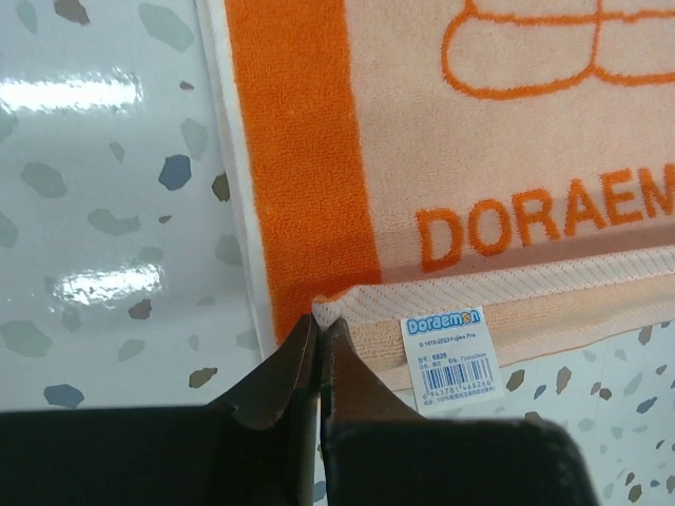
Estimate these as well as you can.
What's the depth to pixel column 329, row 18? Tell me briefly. Maybe 171 millimeters.
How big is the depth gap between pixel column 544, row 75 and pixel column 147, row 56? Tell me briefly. by 45 millimeters
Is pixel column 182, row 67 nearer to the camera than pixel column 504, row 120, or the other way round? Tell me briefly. Going with pixel column 182, row 67.
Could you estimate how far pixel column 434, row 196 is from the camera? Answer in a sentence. It's roughly 202 millimeters from the lens.
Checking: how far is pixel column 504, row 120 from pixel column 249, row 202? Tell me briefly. Approximately 131 millimeters.
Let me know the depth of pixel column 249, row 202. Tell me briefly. Roughly 178 millimeters.
